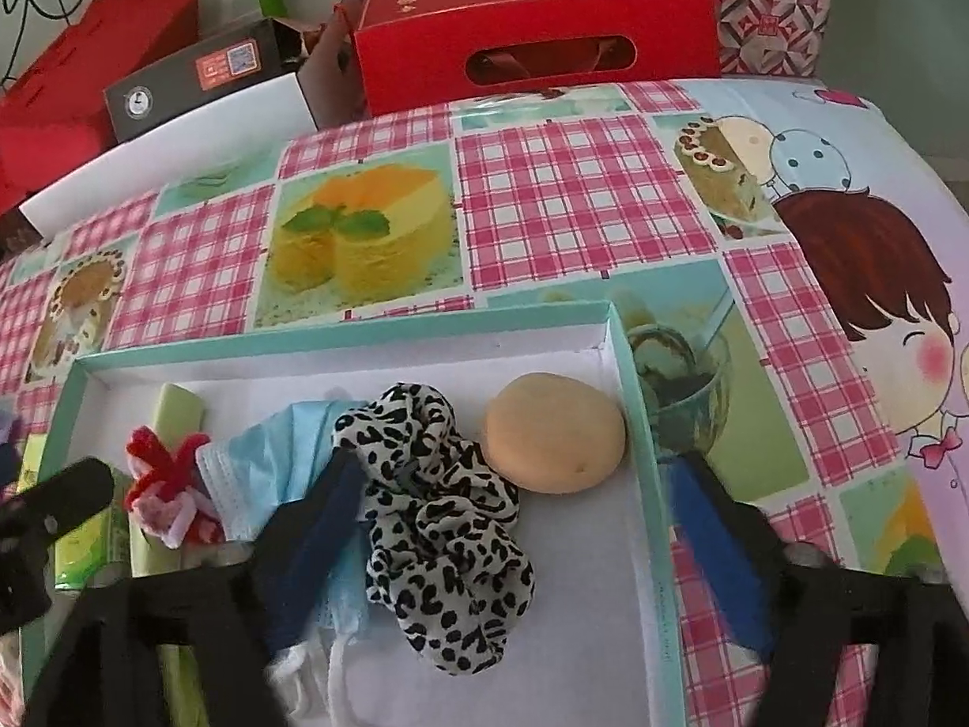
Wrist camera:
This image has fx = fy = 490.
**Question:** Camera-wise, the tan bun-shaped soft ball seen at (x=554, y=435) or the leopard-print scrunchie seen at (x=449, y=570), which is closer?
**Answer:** the leopard-print scrunchie

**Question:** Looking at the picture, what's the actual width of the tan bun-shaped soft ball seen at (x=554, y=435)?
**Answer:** about 0.047 m

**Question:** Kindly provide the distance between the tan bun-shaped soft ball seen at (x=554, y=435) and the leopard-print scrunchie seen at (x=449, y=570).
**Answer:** about 0.057 m

